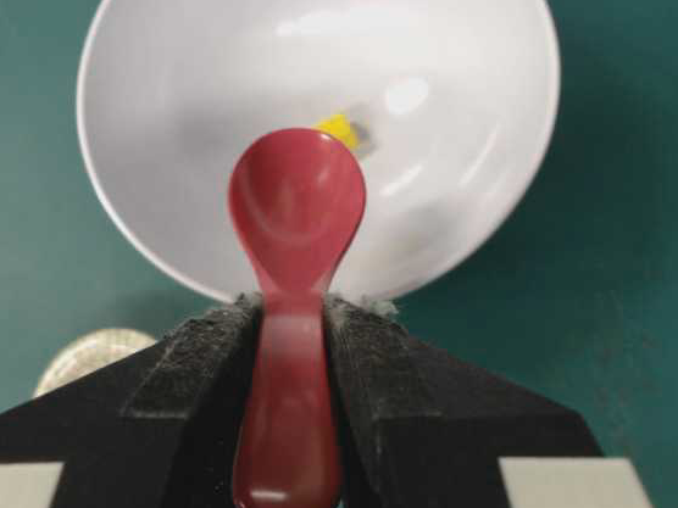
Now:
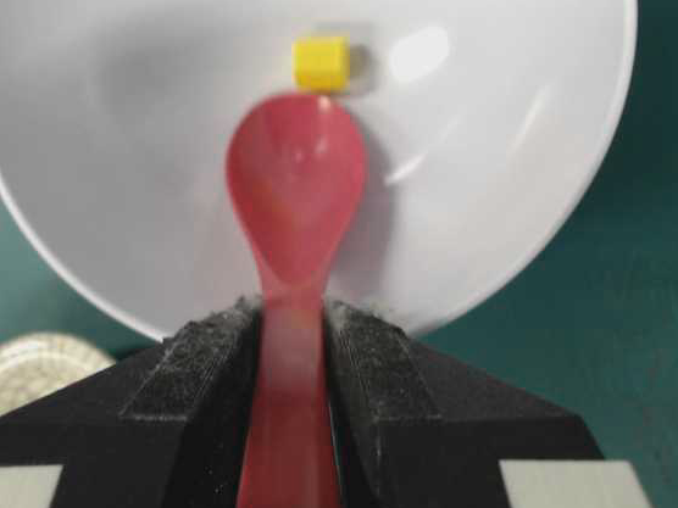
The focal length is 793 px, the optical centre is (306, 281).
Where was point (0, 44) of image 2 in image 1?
[106, 104]
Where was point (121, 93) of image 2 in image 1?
[185, 151]
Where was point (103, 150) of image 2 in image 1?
[172, 188]
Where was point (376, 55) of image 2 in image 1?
[377, 126]
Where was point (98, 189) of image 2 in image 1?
[171, 212]
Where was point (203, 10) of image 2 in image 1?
[246, 96]
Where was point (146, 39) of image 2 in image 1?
[204, 114]
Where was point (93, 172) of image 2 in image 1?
[166, 201]
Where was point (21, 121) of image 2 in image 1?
[118, 158]
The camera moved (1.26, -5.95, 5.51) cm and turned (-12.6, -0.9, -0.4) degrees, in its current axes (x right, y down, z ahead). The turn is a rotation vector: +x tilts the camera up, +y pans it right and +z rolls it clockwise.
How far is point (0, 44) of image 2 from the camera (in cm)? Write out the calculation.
Same point in image 1: (106, 104)
Lens distortion: small
With the camera's turn undone = (106, 104) rotated by (12.6, 0.9, 0.4) degrees = (106, -92)
Disparity in y = -92 - 44 = -136 px
Pixels from centre = -92 - 281 = -373 px
Depth = (focal length · move down - pixels from centre · move ahead) / disparity = (793 · (-5.95) - (-373) · 5.51) / (-136) = (-4718.35 - (-2055.23)) / (-136) = -2663.12 / (-136) = 19.6 cm
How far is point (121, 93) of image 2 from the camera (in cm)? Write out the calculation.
Same point in image 1: (185, 151)
Lens distortion: small
With the camera's turn undone = (185, 151) rotated by (12.6, 0.9, 0.4) degrees = (192, -38)
Disparity in y = -38 - 93 = -131 px
Pixels from centre = -38 - 281 = -319 px
Depth = (focal length · move down - pixels from centre · move ahead) / disparity = (793 · (-5.95) - (-319) · 5.51) / (-131) = (-4718.35 - (-1757.69)) / (-131) = -2960.66 / (-131) = 22.6 cm
